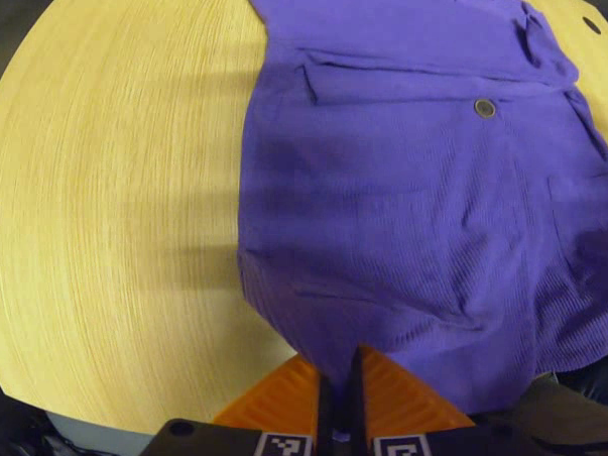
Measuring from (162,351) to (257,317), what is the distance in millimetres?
89

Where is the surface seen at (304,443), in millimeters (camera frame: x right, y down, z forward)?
(-2, 63, 66)

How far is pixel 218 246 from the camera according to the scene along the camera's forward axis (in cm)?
23.9

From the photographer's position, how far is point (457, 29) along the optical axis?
279 mm

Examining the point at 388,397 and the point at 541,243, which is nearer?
the point at 388,397

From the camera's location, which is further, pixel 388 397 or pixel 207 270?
pixel 207 270

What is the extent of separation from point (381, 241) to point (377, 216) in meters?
0.022

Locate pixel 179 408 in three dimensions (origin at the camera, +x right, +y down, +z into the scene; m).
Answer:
(-0.113, 0.175, 0.224)

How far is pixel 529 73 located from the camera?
0.270 meters

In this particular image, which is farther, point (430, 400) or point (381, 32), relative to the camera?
point (381, 32)

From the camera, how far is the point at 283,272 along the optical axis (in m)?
0.224

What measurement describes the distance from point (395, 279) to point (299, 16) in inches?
11.85

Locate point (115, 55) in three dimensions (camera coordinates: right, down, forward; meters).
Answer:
(-0.202, -0.195, 0.245)

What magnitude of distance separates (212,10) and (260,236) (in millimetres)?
277

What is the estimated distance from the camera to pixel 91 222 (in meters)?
0.231

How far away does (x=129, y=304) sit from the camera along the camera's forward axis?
9.03 inches

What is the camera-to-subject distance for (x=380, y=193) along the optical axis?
245 millimetres

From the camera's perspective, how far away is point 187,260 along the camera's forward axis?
0.775ft

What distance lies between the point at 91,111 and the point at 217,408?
0.318 m

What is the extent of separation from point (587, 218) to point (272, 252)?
1.098 feet

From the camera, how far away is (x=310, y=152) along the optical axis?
249mm
